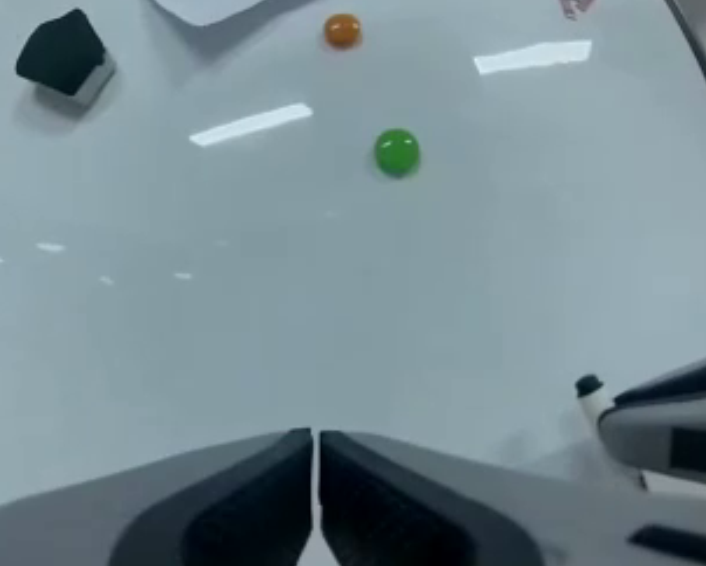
The depth of point x=379, y=139 is 229 mm.
The z-distance from the camera to point x=17, y=461 is 214 mm.
A string stretched from point x=379, y=139 to point x=90, y=134 would measure 252 mm.
The vector from point x=400, y=87 to point x=54, y=326 has a length of 334 mm.
The distance between the lens and point x=400, y=87 is 244 mm.
